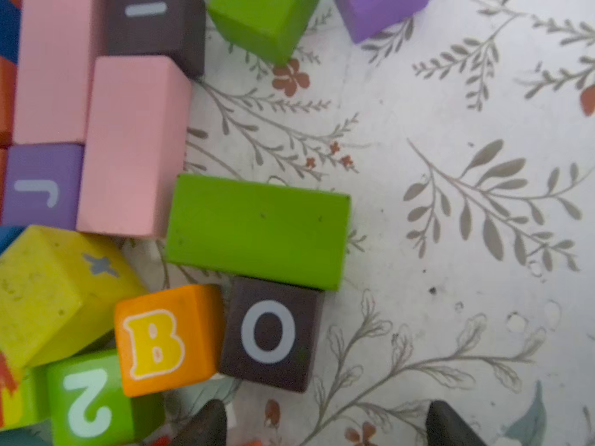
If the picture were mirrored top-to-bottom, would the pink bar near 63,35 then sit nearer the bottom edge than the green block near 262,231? yes
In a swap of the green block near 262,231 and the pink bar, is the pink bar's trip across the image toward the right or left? right
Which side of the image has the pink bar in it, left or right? left
